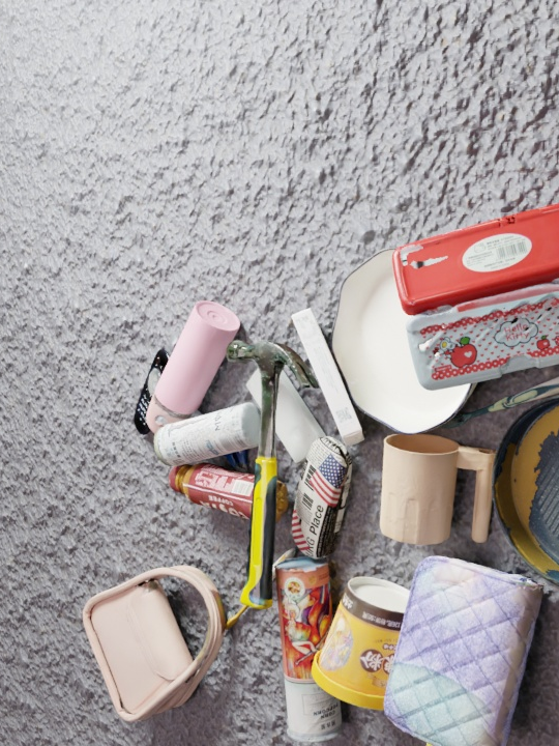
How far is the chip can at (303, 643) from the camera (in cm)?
118.4
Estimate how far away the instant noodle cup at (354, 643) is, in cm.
109.1
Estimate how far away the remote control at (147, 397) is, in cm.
136.3
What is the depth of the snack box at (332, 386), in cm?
111.6
